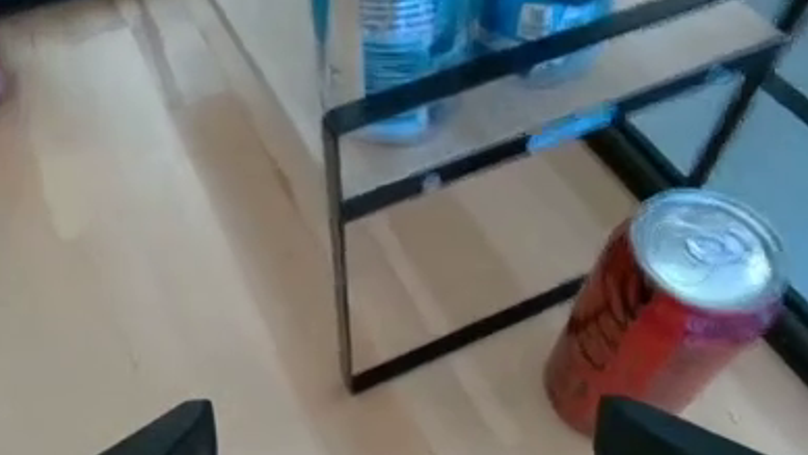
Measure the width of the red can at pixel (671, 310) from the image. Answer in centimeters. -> 6.4 cm
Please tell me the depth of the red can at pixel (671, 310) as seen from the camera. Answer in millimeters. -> 242 mm
